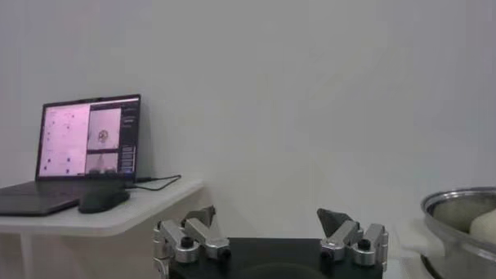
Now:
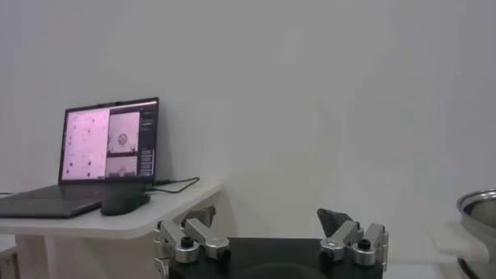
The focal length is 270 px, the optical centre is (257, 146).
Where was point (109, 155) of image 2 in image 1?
[89, 152]
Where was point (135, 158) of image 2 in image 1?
[115, 155]
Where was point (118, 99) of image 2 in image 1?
[99, 95]
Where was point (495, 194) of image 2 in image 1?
[456, 194]
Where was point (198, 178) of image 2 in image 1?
[180, 176]
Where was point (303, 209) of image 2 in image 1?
[283, 207]
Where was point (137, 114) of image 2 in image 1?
[118, 110]
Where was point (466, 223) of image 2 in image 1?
[428, 221]
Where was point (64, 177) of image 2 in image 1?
[41, 174]
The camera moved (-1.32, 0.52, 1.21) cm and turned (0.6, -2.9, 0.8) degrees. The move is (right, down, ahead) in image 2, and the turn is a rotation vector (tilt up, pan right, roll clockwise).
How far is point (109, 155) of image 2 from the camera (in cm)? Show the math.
Match in image 1: (89, 152)
Lens distortion: small
Without the rotation = (89, 152) rotated by (-0.6, 2.9, -0.8) degrees = (107, 157)
Disparity in x = 107 - 109 = -2 px, too small to triangulate
Estimated depth ~ 78.9 cm
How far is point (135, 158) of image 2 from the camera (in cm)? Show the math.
Match in image 1: (115, 155)
Lens distortion: small
Without the rotation = (115, 155) rotated by (-0.6, 2.9, -0.8) degrees = (132, 159)
Disparity in x = 132 - 135 = -3 px, too small to triangulate
Estimated depth ~ 75.8 cm
